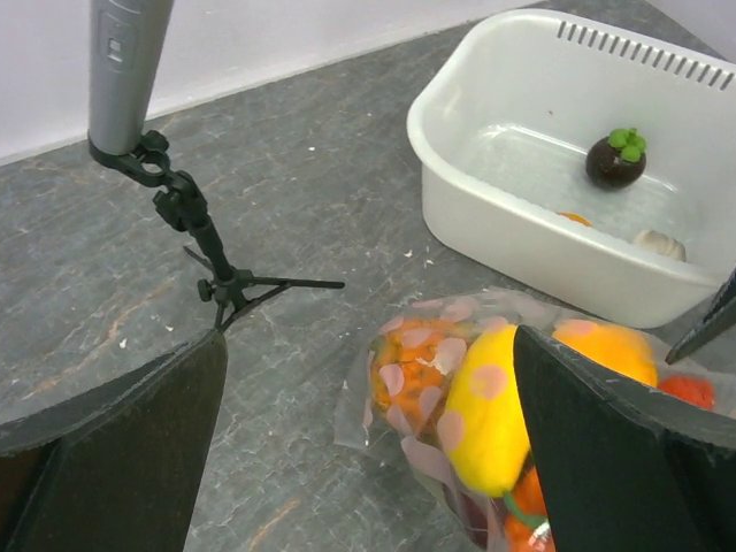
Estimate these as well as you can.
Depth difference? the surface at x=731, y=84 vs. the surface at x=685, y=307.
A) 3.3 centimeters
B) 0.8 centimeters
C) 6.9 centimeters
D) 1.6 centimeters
C)
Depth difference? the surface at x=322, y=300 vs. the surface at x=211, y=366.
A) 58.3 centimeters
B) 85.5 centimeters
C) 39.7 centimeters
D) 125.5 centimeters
C)
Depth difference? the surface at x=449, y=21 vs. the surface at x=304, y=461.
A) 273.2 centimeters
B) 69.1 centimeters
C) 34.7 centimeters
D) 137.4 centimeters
C)
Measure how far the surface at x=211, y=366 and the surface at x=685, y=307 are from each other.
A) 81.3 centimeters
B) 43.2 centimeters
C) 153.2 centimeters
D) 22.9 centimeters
B)
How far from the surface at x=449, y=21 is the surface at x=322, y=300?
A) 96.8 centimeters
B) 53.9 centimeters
B)
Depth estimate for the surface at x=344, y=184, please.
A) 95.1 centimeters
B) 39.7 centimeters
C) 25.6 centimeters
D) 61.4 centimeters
D)
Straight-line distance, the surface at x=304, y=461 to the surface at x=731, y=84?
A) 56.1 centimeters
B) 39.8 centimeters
A)
